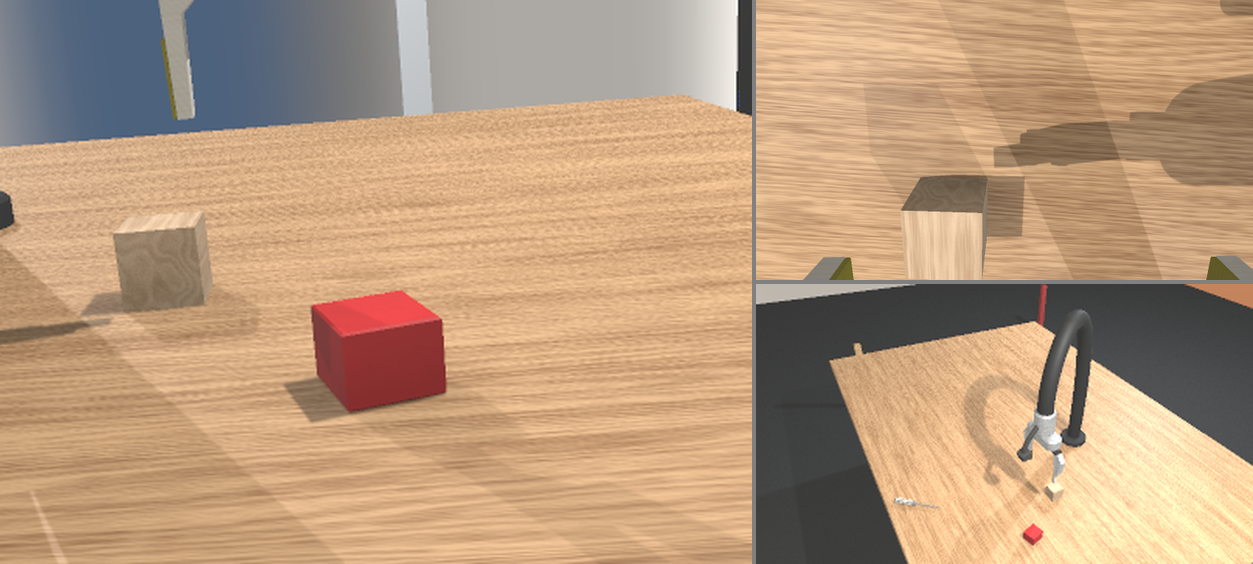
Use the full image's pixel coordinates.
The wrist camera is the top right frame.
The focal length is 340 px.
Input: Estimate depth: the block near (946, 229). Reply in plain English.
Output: The distance from the camera to the block near (946, 229) is 156 mm.
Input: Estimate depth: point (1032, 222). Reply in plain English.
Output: The distance from the camera to point (1032, 222) is 197 mm.
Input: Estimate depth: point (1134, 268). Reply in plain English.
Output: The distance from the camera to point (1134, 268) is 205 mm.
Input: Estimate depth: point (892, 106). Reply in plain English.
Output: The distance from the camera to point (892, 106) is 177 mm.
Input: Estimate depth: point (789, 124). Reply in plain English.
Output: The distance from the camera to point (789, 124) is 181 mm.
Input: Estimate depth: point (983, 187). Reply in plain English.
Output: The distance from the camera to point (983, 187) is 178 mm.
